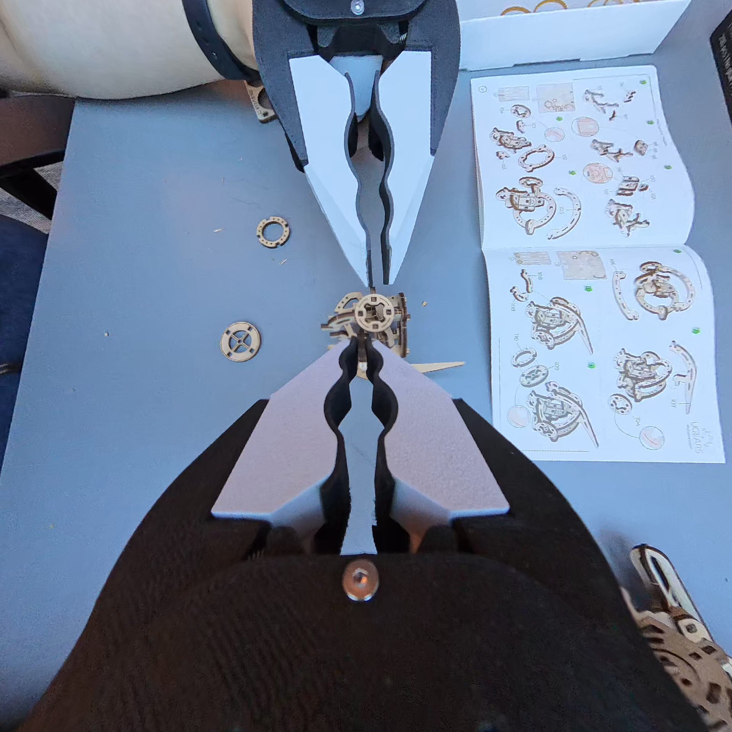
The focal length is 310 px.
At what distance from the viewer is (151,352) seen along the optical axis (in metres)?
0.232

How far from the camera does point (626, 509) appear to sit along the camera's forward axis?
0.632 feet

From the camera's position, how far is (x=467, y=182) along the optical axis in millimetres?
240

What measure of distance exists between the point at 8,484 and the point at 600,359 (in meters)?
0.422

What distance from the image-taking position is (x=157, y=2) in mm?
205

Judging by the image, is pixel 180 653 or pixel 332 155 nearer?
pixel 180 653

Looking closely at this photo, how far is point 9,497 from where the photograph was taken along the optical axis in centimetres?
21.9

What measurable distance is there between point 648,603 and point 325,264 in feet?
0.987

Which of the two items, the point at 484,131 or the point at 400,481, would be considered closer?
the point at 400,481

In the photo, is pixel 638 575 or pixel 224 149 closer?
pixel 638 575

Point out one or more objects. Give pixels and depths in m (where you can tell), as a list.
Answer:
- spoked wooden wheel (240, 341): 0.226 m
- ring (272, 232)
- sub-assembly (374, 315): 0.168 m
- white box (554, 36): 0.234 m
- open instruction booklet (594, 277): 0.209 m

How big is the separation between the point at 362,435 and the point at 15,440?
25.6cm

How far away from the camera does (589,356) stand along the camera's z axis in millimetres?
205

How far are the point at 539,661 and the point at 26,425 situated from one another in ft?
1.088

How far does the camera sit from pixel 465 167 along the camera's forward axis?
24.2 cm

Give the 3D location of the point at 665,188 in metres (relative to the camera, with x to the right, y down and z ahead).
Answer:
(0.211, -0.125, 0.216)

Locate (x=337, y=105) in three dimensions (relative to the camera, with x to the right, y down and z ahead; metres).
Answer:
(-0.013, -0.119, 0.140)

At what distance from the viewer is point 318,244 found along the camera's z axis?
0.238 m
